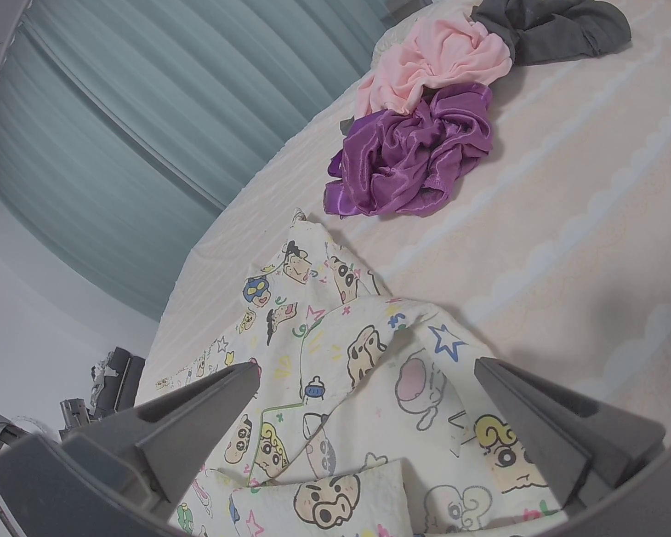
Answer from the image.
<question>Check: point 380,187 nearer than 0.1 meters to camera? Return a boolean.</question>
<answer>false</answer>
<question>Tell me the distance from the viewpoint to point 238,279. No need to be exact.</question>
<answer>0.47 meters</answer>
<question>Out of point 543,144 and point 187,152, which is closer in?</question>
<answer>point 543,144</answer>
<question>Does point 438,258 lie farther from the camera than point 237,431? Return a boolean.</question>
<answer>false</answer>
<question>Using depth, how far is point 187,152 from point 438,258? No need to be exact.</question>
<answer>1.67 meters</answer>
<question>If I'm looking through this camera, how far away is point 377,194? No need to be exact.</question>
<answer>0.22 meters</answer>
